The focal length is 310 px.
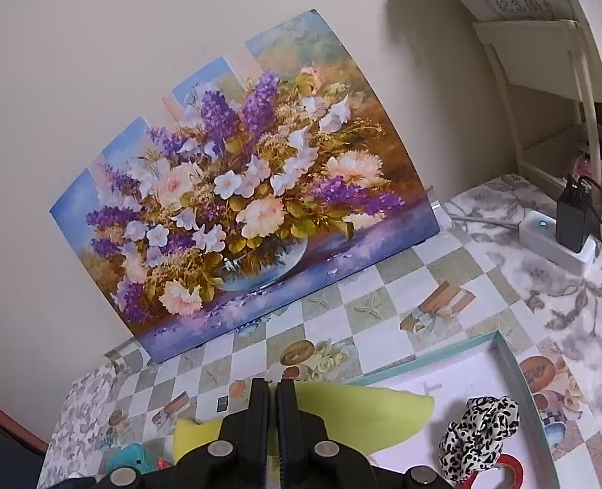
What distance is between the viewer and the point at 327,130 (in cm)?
42.7

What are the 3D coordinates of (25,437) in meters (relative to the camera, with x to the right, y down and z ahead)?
(-1.436, 0.930, 0.899)

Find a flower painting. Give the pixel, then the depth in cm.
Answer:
[242,191], 45.6 cm

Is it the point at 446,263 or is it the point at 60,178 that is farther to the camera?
the point at 60,178

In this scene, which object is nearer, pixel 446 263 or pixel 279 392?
pixel 279 392

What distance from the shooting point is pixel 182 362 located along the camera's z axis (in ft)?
1.71

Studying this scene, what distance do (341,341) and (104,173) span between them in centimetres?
46.4

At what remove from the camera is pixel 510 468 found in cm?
17.4

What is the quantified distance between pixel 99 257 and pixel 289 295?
360 millimetres

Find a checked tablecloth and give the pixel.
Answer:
(390, 298)

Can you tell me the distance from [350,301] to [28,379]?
45.85 inches

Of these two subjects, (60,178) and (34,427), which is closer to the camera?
(60,178)

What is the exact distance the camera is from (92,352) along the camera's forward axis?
2.216 ft

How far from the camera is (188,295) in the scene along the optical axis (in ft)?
1.67

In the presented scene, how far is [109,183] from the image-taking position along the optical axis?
45.3 centimetres

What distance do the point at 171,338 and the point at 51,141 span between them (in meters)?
0.46

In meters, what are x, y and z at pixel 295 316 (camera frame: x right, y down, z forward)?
(-0.009, 0.111, 0.473)

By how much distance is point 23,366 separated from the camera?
701 millimetres

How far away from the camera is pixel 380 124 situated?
1.379 ft
